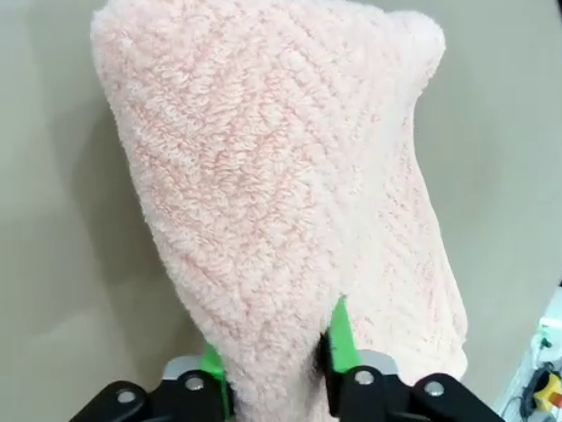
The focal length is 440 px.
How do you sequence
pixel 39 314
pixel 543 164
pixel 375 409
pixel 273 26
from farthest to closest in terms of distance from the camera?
pixel 543 164 → pixel 39 314 → pixel 273 26 → pixel 375 409

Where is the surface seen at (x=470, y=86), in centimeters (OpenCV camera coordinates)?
(19.3, -12.7, 41.2)

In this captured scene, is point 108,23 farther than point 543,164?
No

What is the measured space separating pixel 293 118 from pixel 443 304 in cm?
15.1

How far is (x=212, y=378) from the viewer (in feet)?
0.35

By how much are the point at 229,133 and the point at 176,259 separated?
3.6 centimetres

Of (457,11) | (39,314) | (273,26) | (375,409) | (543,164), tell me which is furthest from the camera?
(543,164)

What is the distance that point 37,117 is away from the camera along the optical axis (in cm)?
15.9

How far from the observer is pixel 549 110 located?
2.078 feet

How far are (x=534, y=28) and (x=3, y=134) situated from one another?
772 millimetres

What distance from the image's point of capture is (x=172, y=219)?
0.11 metres

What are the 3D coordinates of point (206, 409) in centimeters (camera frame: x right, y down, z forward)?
(-1.8, 4.7, 9.7)

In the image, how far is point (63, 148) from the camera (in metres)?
0.17

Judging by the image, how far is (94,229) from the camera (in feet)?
0.57

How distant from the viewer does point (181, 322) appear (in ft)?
0.66

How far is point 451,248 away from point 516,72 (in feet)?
1.05

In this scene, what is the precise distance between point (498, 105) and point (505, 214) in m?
0.13

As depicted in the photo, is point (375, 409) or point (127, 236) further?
point (127, 236)

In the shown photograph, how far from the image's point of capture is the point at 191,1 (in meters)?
0.11

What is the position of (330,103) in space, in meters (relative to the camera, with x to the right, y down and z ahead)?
(0.014, -0.030, 0.122)

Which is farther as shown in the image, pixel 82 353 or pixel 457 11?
pixel 457 11

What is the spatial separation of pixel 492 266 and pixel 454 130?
0.16 metres

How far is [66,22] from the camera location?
164 mm
